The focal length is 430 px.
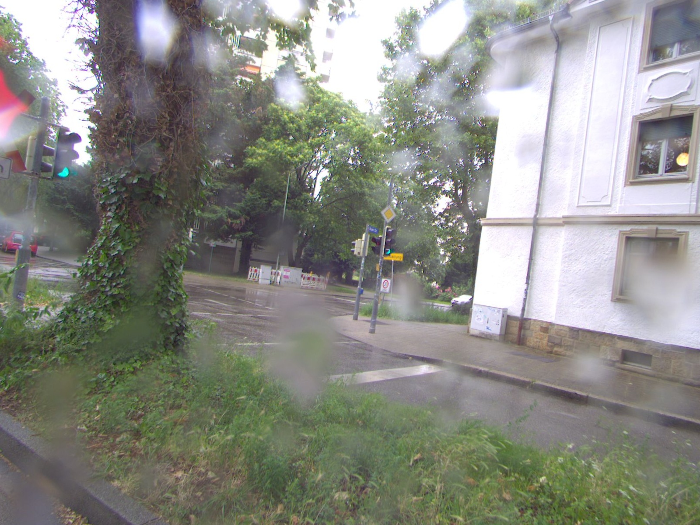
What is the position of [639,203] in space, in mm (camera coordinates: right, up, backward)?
(7486, 1465, -10743)

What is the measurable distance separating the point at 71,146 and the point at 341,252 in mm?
34819

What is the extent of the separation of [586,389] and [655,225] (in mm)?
5175

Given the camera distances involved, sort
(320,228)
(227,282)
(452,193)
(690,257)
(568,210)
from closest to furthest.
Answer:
(690,257), (568,210), (452,193), (227,282), (320,228)

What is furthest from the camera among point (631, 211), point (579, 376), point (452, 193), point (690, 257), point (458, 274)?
point (458, 274)

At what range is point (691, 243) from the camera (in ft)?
32.1

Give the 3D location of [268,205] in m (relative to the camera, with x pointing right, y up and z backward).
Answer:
(-6.44, 4.37, -35.26)

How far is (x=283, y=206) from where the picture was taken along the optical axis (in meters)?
33.6

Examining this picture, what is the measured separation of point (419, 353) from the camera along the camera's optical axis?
34.1ft

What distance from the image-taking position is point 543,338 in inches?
494

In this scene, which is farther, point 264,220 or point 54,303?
point 264,220

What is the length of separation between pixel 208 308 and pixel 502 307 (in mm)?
9329

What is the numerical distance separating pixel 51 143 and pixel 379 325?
34.2 ft

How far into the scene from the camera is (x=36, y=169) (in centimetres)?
722

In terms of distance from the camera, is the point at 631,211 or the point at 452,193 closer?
the point at 631,211

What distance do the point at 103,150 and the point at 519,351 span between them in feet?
113

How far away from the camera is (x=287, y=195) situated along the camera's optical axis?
33.3m

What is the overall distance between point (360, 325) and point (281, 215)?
21.2 meters

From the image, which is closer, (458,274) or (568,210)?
(568,210)

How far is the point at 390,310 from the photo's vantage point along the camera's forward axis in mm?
18637

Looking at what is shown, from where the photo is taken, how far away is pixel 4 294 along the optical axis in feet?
30.6

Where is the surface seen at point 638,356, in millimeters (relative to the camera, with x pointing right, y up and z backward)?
(7333, -2301, -10452)

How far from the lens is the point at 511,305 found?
13.6m
